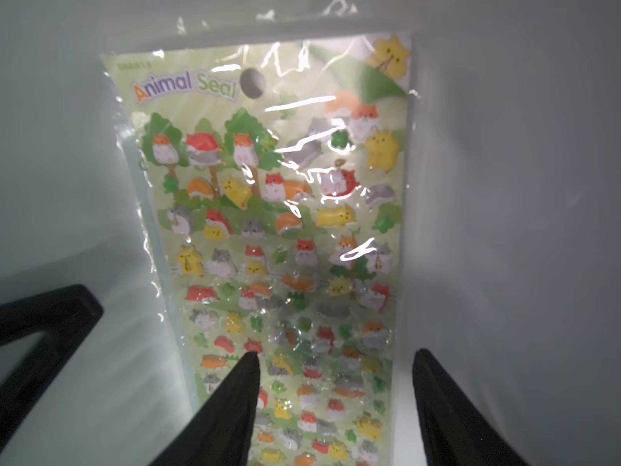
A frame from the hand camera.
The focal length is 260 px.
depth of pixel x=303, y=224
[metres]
0.104 metres
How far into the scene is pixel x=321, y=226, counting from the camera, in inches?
4.1 inches
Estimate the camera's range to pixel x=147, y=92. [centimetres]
9.2 centimetres
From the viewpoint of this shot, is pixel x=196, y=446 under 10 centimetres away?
yes
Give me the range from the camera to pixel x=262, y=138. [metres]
0.091 metres
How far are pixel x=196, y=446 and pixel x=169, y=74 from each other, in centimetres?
10.0 centimetres
